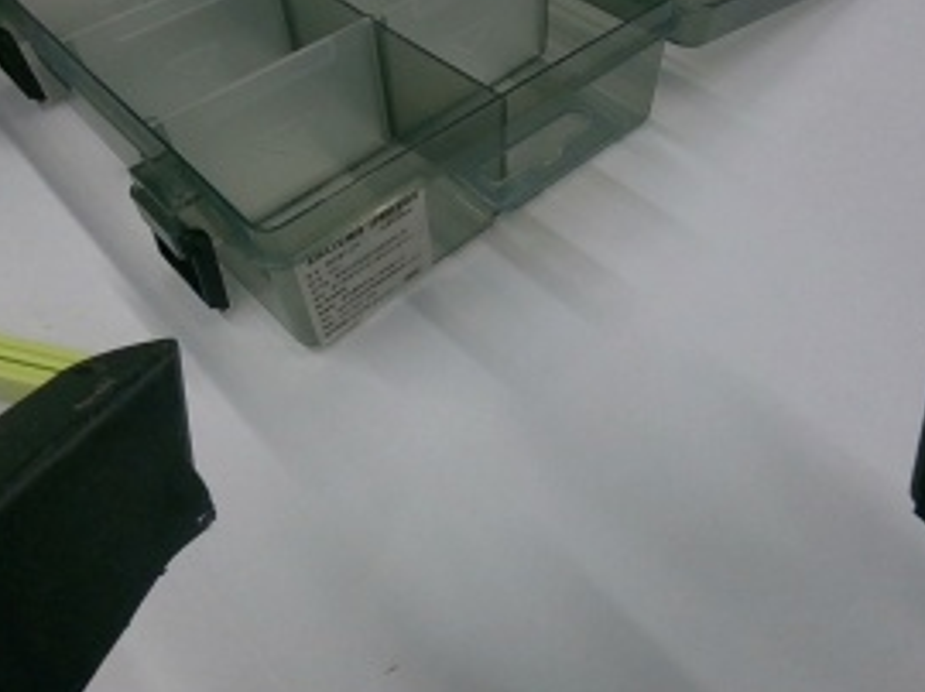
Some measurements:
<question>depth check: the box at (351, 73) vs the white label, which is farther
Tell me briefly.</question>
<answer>I'd go with the box.</answer>
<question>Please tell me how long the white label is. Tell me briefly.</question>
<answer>Probably 33 millimetres.</answer>
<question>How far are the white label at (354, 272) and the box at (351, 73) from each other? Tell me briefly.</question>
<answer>approx 61 millimetres</answer>
